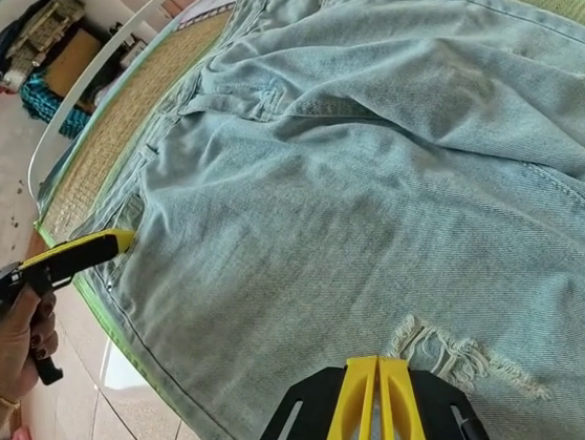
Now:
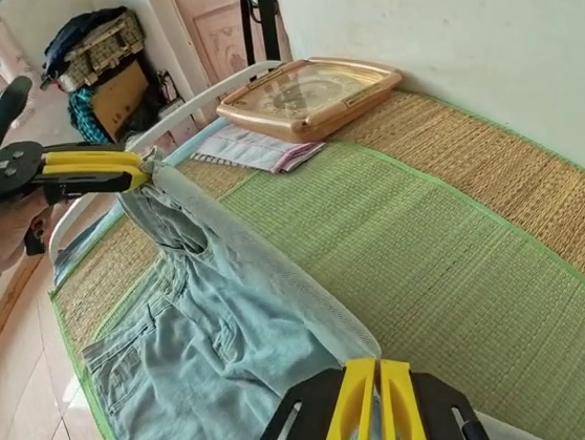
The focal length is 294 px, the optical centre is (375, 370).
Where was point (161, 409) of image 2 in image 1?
[180, 234]
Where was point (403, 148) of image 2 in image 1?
out of view
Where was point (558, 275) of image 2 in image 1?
out of view
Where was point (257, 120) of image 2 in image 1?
out of view
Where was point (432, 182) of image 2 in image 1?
out of view
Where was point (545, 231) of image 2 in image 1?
out of view
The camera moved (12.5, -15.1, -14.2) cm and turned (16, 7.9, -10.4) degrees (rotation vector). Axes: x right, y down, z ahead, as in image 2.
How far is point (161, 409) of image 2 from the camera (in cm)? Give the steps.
In image 1: (180, 234)
Lens distortion: too large to triangulate
Depth by eye ≈ 36.3 cm
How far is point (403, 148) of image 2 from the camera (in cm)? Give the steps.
In image 1: out of view, so can't triangulate
Depth by eye ≈ 47.8 cm
